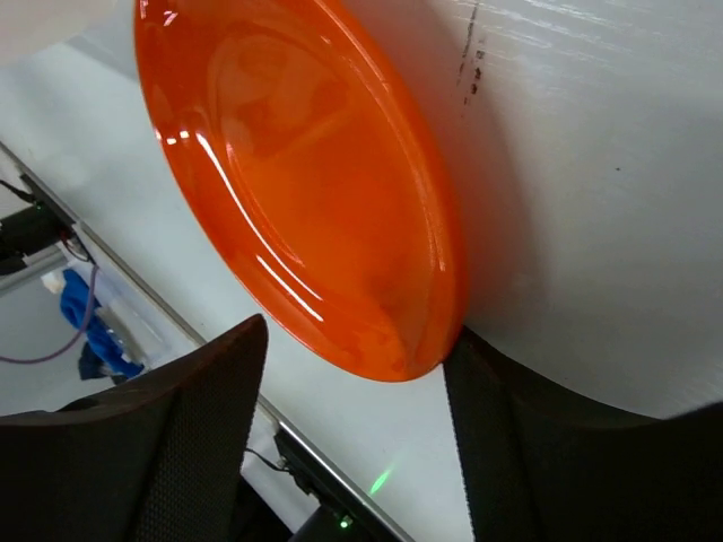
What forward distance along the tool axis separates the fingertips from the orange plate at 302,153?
1.5in.

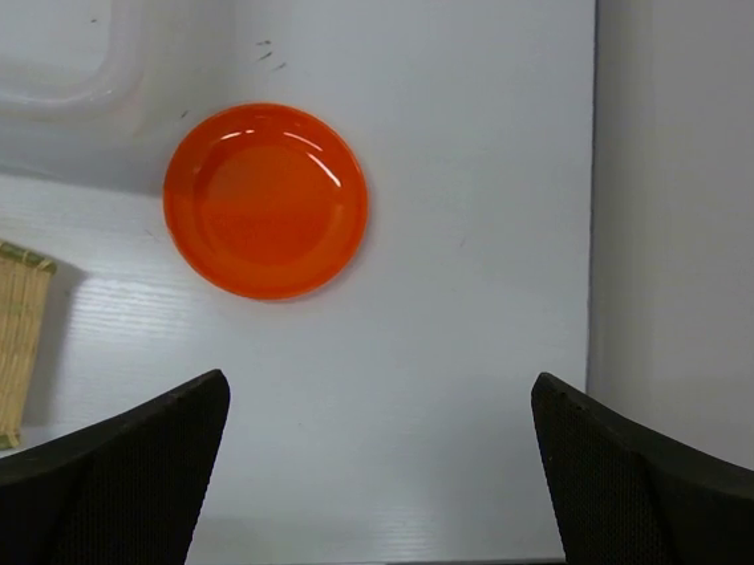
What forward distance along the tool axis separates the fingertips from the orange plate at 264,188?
9.9in.

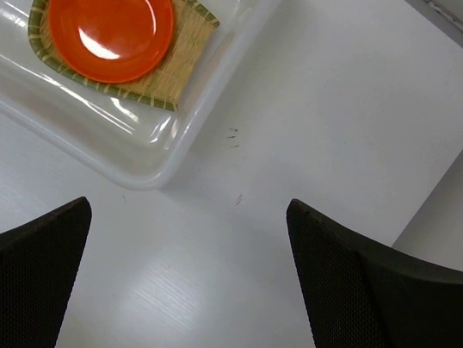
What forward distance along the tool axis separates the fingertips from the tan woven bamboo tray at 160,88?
10.4in.

